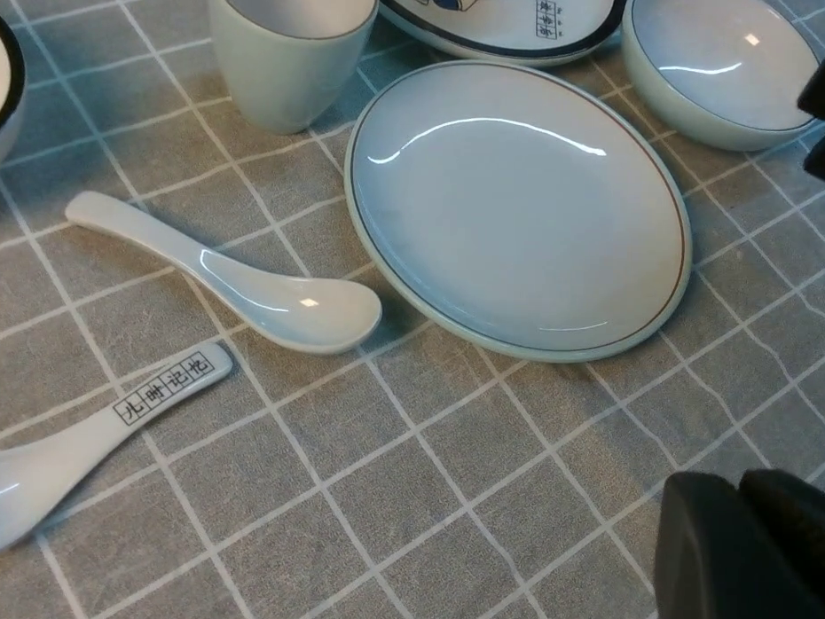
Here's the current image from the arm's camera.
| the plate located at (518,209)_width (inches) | 7.1 |
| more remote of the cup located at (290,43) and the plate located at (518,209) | plate |
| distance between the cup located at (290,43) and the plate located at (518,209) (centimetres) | 14.5 |
